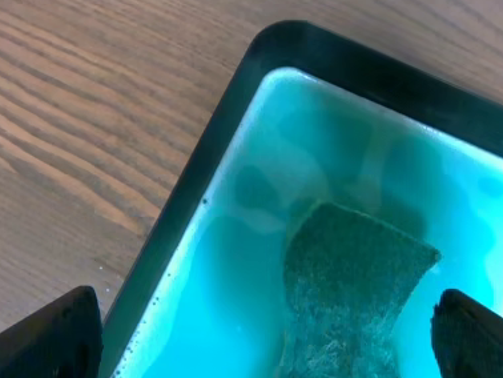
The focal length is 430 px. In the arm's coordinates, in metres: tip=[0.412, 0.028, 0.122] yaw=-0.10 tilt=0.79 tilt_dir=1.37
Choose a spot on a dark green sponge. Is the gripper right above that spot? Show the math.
Dark green sponge: pixel (351, 305)
Going straight down, the gripper lands at: (240, 309)
Offset right in the picture ≈ 0.048 m
Offset up in the picture ≈ 0.002 m
Picture right, in the arm's axes = (cos(yaw), sin(yaw)) = (cos(-0.10), sin(-0.10)) = (0.995, -0.100)
Picture up, in the arm's axes = (-sin(yaw), cos(yaw)) = (0.100, 0.995)
Move = offset right × picture right + offset up × picture up = 0.048 × (0.995, -0.100) + 0.002 × (0.100, 0.995) = (0.048, -0.003) m
New position = tip + move = (0.412, 0.028) + (0.048, -0.003) = (0.460, 0.025) m
Length of the move = √(0.048² + (-0.003)²) = 0.048 m
Lined up (within 0.02 m)? 0.048 ≥ 0.02, so no
